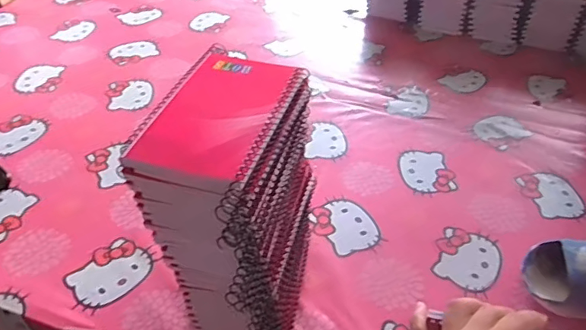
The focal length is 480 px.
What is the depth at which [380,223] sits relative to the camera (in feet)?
1.930

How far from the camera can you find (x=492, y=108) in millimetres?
752

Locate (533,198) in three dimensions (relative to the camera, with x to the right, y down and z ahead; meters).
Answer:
(0.316, 0.044, 0.609)

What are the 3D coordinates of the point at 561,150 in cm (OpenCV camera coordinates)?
(38.9, -2.2, 66.7)

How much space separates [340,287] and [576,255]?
251 mm

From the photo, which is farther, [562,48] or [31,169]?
[562,48]

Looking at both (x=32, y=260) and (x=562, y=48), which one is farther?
(x=562, y=48)

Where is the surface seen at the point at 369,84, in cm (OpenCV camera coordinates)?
(13.1, -13.6, 79.6)

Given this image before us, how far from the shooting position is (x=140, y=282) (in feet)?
1.792

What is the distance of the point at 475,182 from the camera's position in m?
0.636

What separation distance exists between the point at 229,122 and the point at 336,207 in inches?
11.71

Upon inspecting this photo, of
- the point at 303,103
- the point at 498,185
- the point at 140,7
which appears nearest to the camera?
the point at 303,103

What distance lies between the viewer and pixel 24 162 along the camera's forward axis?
68.6 centimetres

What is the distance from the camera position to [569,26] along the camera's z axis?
0.808 meters

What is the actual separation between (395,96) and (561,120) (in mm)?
260

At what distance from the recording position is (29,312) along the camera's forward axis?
52.7cm

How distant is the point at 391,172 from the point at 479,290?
192 mm

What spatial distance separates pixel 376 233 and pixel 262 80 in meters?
0.282

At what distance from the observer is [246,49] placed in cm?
88.3

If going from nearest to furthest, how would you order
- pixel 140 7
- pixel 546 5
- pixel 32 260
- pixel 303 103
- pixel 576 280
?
pixel 303 103, pixel 576 280, pixel 32 260, pixel 546 5, pixel 140 7

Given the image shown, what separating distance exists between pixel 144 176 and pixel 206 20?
69.9cm

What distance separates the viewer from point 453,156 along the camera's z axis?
66.4cm
